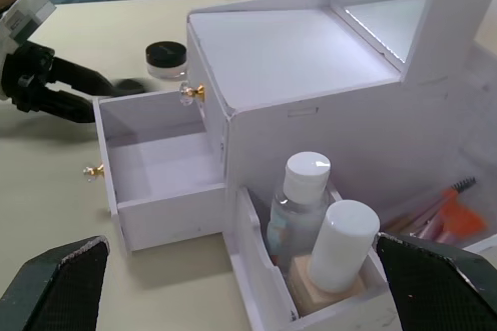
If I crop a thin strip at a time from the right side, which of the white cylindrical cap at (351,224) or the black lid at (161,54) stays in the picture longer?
The black lid.
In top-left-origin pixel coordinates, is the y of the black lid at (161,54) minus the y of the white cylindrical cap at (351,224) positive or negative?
Negative.
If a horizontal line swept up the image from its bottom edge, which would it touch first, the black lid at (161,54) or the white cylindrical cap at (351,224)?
The white cylindrical cap.
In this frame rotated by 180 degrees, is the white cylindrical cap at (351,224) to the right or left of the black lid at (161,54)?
Left.
